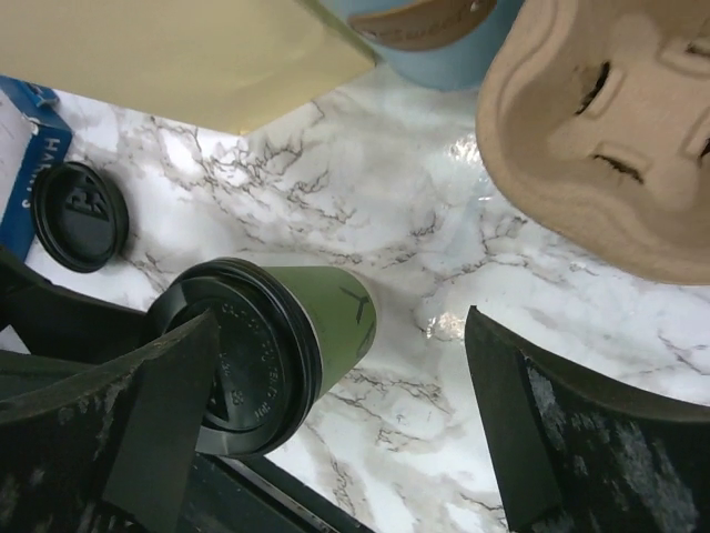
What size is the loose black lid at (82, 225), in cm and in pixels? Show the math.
Physical span ≈ 9.2 cm
Endpoints: (62, 164), (98, 270)
Span in the image = √((98 - 62)² + (270 - 164)²) = 112 px
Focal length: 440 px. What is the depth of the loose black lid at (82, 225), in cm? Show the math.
Depth = focal length × physical span / span in the image = 440 × 9.2 / 112 = 36.1 cm
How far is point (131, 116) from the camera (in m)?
0.352
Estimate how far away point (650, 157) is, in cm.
16.2
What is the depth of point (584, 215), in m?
0.136
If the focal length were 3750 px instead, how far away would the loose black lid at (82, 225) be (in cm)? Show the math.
Depth = focal length × physical span / span in the image = 3750 × 9.2 / 112 = 308.0 cm
